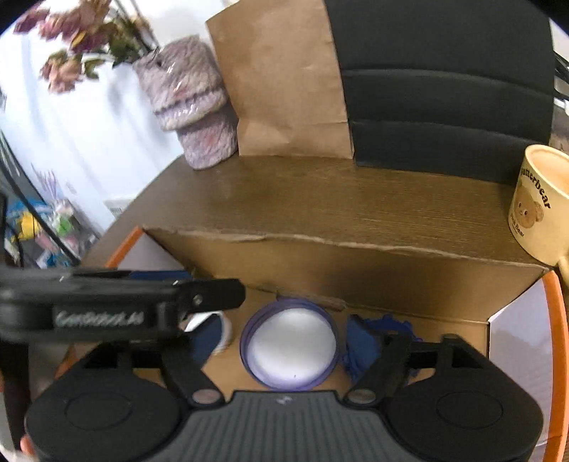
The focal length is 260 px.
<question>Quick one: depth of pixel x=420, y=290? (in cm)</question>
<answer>From the lens, pixel x=420, y=290 is about 15.1 centimetres away.</answer>
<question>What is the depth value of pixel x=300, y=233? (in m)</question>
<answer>In this image, the depth of pixel x=300, y=233 is roughly 0.270 metres.</answer>
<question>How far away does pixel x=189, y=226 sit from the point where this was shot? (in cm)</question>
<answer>The range from the camera to pixel x=189, y=226 is 33.8 centimetres.</answer>
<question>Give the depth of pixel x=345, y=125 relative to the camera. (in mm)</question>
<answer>In camera coordinates, pixel x=345, y=125 has a depth of 308 millimetres.</answer>
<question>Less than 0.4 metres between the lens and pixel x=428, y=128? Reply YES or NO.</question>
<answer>YES</answer>
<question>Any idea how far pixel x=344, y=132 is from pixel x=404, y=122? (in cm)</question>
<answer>The estimated distance from pixel x=404, y=122 to pixel x=344, y=132 is 8.8 centimetres.</answer>
